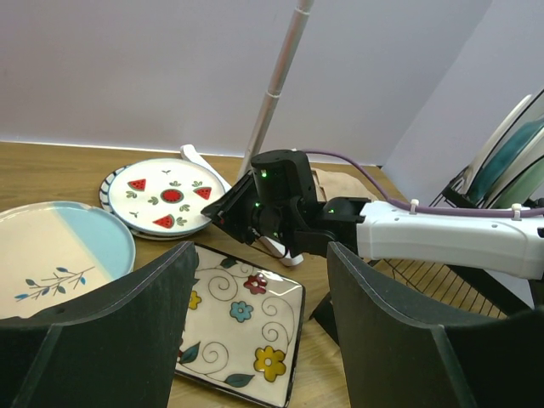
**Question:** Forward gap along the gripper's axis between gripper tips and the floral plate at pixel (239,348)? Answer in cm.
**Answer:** 6.5 centimeters.

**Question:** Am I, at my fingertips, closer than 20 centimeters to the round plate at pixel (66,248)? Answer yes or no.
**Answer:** No.

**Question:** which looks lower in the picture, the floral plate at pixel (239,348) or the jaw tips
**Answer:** The floral plate at pixel (239,348).

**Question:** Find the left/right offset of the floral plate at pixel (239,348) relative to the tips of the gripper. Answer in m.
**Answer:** Left by 0.043 meters.

